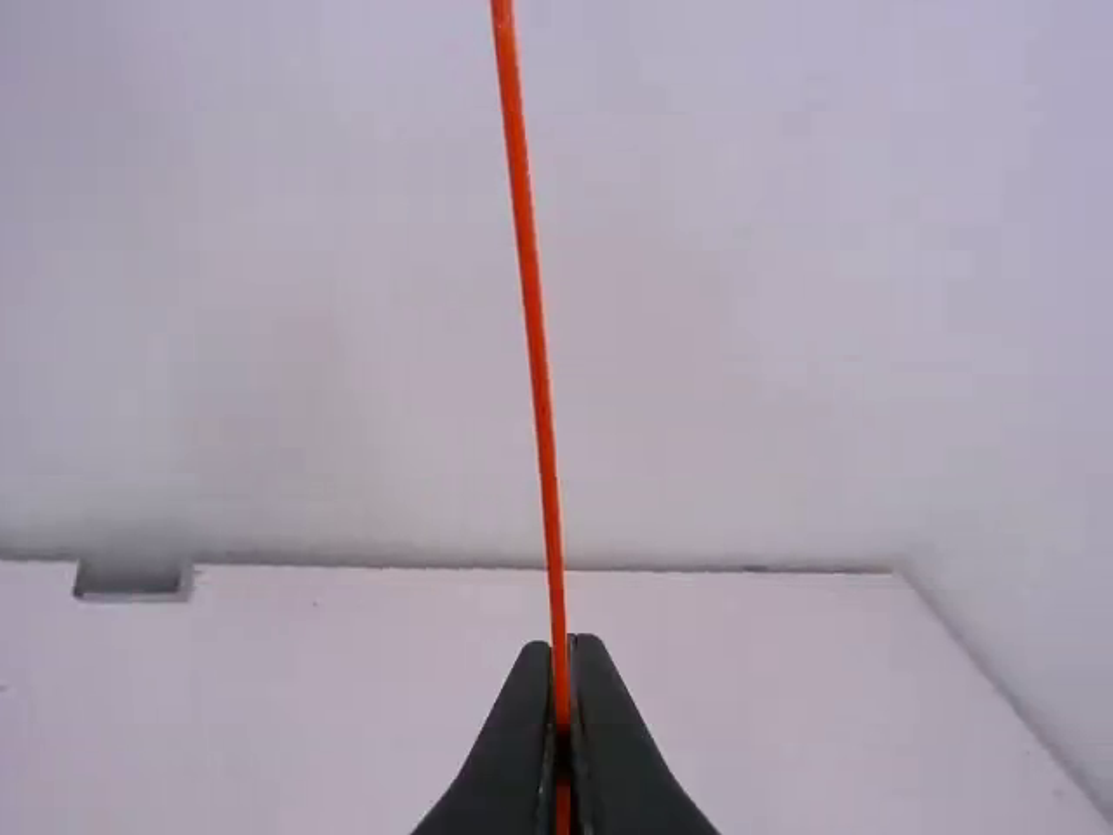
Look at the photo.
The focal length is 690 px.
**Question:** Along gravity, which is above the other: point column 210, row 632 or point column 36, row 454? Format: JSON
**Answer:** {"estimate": "point column 36, row 454"}

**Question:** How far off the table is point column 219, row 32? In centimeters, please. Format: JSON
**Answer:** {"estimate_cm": 32.8}

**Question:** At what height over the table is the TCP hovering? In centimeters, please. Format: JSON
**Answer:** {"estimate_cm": 33.2}

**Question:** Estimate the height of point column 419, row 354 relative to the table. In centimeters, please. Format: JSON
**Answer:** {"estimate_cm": 18.2}

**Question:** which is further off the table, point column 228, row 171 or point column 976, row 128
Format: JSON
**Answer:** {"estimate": "point column 976, row 128"}

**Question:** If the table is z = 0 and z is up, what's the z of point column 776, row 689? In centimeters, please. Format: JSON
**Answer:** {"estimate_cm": 0.0}

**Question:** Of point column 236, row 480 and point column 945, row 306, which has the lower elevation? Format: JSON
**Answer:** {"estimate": "point column 236, row 480"}

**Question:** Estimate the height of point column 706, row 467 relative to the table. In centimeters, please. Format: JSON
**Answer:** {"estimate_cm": 11.8}

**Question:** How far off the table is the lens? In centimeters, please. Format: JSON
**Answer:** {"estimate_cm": 40.7}

